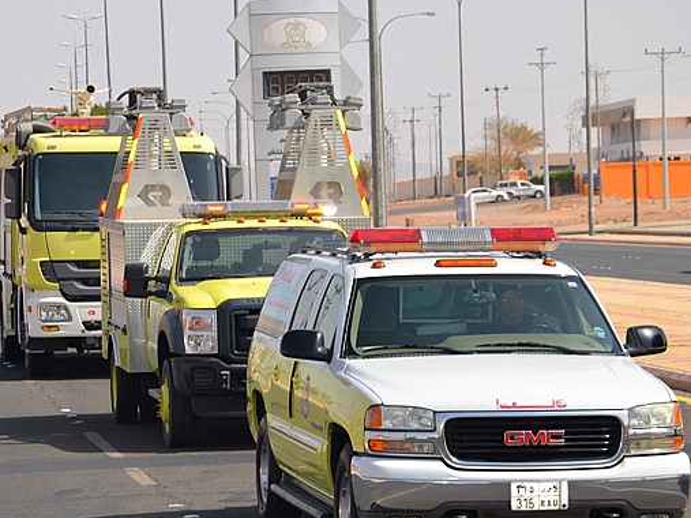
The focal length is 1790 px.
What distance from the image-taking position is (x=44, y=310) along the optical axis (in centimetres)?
2232

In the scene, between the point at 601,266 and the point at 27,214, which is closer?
the point at 27,214

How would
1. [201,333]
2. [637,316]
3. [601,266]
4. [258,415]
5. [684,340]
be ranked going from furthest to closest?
[601,266], [637,316], [684,340], [201,333], [258,415]

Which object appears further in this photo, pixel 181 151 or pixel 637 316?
pixel 637 316

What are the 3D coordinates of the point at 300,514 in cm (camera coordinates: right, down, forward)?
(-29, 162, 1134)

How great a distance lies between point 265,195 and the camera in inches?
1256

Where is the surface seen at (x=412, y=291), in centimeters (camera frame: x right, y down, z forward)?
(38, 18, 1028)

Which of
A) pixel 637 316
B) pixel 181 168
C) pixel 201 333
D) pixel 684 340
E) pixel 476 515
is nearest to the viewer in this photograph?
pixel 476 515

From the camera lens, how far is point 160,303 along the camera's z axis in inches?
647

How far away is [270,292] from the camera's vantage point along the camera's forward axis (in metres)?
12.3

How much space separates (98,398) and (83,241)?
9.64ft

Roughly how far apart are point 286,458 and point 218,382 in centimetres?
422

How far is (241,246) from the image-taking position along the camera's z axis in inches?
651

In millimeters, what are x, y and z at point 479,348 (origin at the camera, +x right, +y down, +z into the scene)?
(740, 494, 9885)

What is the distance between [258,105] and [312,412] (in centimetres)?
2170

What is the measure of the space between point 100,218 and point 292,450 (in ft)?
31.4

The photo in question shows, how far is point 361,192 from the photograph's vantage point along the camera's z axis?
1970 centimetres

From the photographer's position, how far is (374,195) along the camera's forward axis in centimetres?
3175

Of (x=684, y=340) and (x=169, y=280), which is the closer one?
(x=169, y=280)

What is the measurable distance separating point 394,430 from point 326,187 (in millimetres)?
11550

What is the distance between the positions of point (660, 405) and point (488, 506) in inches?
41.5

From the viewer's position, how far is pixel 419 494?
8.78 meters

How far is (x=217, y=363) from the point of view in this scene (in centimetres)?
1509
